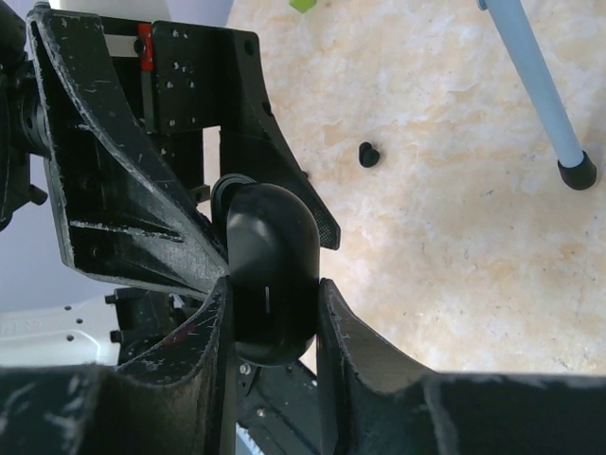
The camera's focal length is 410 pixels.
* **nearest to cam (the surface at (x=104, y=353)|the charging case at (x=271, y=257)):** charging case at (x=271, y=257)
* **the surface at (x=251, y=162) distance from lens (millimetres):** 216
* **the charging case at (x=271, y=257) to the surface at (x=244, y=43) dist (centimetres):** 13.6
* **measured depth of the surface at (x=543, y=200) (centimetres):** 30.0
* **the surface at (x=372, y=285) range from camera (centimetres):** 39.5
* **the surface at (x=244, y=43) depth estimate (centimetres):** 20.9
